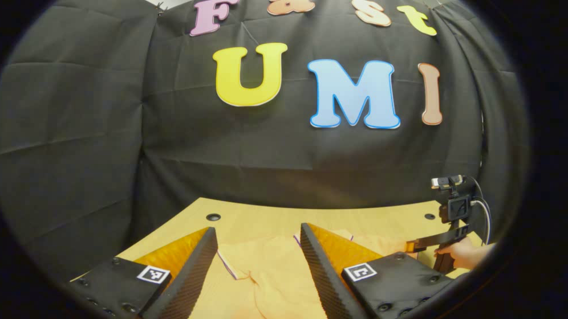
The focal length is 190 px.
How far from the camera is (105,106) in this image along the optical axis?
1.877 feet

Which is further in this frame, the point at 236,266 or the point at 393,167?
the point at 393,167

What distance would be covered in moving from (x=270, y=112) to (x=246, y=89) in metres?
0.178

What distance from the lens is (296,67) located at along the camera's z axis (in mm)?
720

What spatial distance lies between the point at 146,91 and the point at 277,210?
1087 millimetres

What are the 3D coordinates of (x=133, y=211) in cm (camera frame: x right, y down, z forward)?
(-88.3, 39.2, 78.2)

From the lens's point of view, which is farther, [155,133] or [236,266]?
[155,133]

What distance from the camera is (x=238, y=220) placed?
2.111 ft

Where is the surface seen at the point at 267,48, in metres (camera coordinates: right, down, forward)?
(-0.060, -0.612, 0.735)

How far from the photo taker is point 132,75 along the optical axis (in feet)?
2.342

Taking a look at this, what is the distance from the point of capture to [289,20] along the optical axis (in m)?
0.688

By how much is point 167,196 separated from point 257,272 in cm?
80.3

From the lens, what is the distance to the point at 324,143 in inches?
29.15

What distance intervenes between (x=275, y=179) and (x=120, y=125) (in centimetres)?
92.2

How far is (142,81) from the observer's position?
0.811 m

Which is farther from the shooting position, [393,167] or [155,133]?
[155,133]

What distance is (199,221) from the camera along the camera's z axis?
1.981 ft
